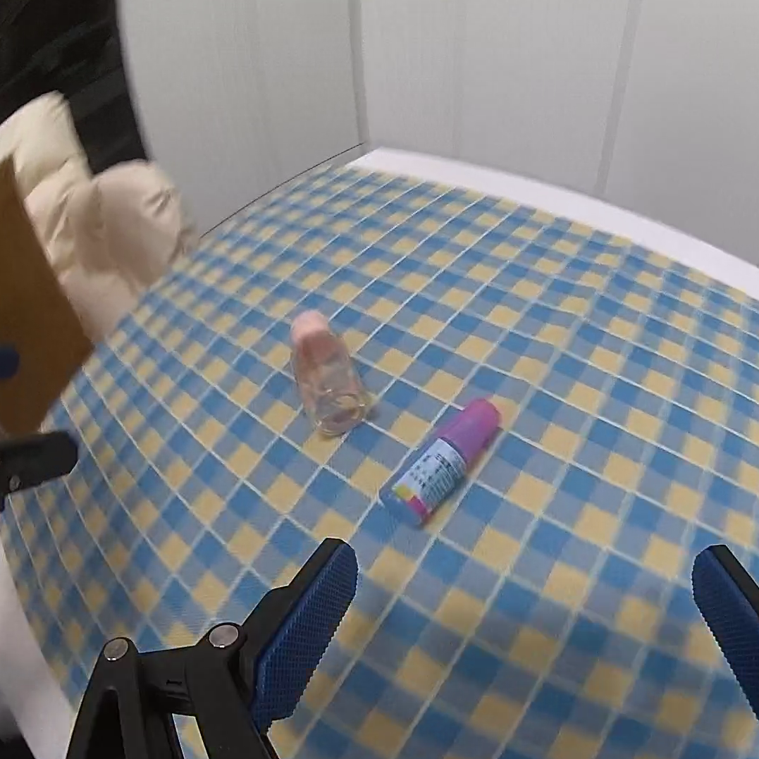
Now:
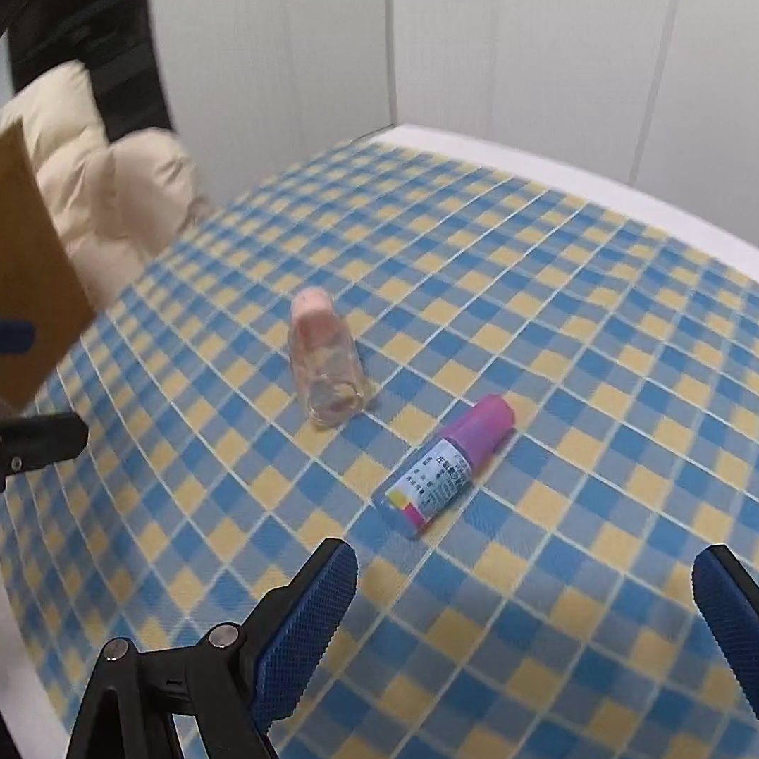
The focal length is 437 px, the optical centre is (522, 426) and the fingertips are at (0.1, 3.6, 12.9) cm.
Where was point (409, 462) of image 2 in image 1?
[409, 461]
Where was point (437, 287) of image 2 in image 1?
[422, 305]
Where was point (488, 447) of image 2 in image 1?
[478, 444]
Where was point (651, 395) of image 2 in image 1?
[622, 390]
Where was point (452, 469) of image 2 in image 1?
[449, 464]
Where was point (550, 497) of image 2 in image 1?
[535, 485]
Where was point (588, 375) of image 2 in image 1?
[564, 377]
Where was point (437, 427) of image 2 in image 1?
[431, 430]
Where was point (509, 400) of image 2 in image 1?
[495, 403]
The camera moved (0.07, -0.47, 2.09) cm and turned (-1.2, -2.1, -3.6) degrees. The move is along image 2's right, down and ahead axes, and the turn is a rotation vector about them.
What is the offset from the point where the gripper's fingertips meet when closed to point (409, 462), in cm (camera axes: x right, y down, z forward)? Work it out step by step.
In image 1: (409, 461)
Lens distortion: small
With the camera's turn undone = (409, 461) rotated by (1.2, 2.1, 3.6) degrees = (424, 445)
Shift in y = 445 − 462 = -17 px
Pixels from centre = 445 − 426 = 19 px
Depth = (focal length × move down − pixels from centre × move ahead) / shift = (437 × (-0.47) − 19 × 2.09) / (-17) = (-205.39 − 39.71) / (-17) = -245.1 / (-17) = 14.4 cm
Right of the camera = (x − centre x) × depth / focal length = (409 − 522) × 14.4 / 437 = -3.7 cm
Down from the camera = (y − centre y) × depth / focal length = (462 − 426) × 14.4 / 437 = 1.2 cm
From the fingertips = (right, down, depth) − fingertips = (-3.7, 1.2, 14.4) − (0.1, 3.6, 12.9) = (-3.8, -2.4, 1.5) cm
Is that point where the fingertips would close? no
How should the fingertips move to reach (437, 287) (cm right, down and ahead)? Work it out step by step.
In image 1: (422, 305)
Lens distortion: small
With the camera's turn undone = (422, 305) rotated by (1.2, 2.1, 3.6) degrees = (446, 290)
Shift in x = 446 − 437 = 9 px, too small to triangulate
Depth by eye ≈ 20.7 cm
Right of the camera ≈ -4.2 cm
Down from the camera ≈ -6.9 cm
From the fingertips = (right, down, depth) − fingertips = (-4.2, -6.9, 20.7) − (0.1, 3.6, 12.9) = (-4.3, -10.5, 7.8) cm
Is that point where the fingertips would close? no
